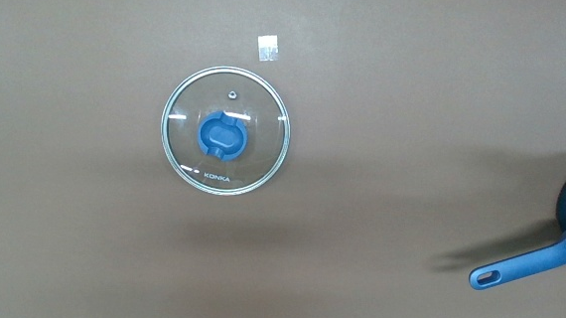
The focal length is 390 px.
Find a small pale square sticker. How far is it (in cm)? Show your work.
Location: (270, 48)
Edge pixels: (267, 36), (269, 61)
Span in pixels = √((269 − 267)² + (61 − 36)²) = 25 px
Actual span ≈ 3.0 cm
Distance = focal length × actual span / span in pixels = 390 × 3.0 / 25 = 46.8 cm
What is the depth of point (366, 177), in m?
0.531
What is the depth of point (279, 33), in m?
0.482
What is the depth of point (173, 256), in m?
0.562
